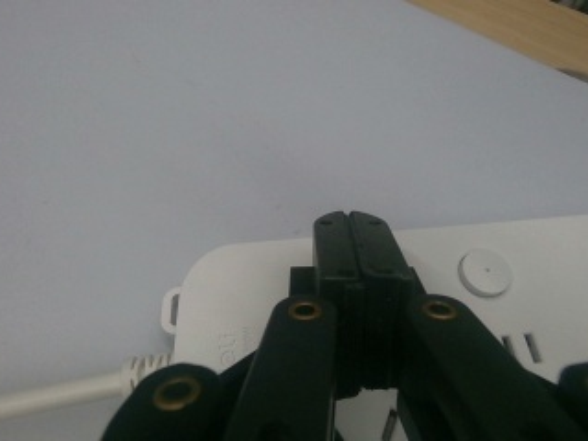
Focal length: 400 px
camera range to point (381, 89): 201mm
distance between the strip seen at (555, 276) and point (366, 146): 95mm
range point (381, 89) to point (379, 144): 37mm
